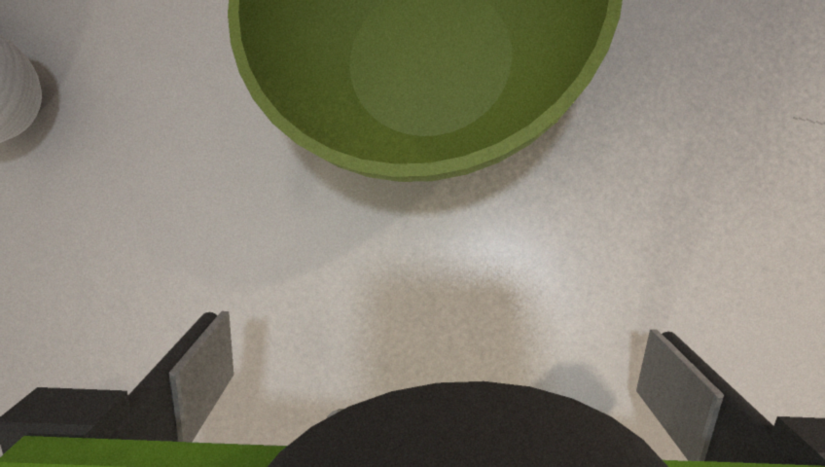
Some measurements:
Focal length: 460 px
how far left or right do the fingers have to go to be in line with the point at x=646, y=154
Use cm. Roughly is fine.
right by 6 cm
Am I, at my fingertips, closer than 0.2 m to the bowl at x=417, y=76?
yes
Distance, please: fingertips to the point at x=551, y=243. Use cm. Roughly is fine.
5 cm
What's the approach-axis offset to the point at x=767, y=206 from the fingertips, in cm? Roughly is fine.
2 cm
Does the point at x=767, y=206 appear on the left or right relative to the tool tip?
right
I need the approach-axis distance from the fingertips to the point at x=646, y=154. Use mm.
34 mm
